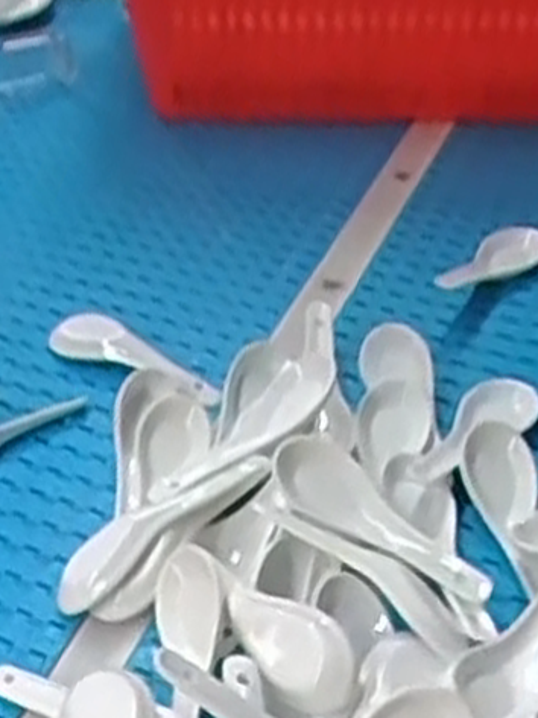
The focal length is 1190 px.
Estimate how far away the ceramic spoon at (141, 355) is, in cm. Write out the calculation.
Edge pixels: (48, 336), (220, 393)
Physical size parallel to the image plane ≈ 11.2 cm
Size in the image = √((220 − 48)² + (393 − 336)²) = 181 px
Distance from the camera = focal length × physical size ÷ size in the image = 1190 × 11.2 ÷ 181 = 73.6 cm
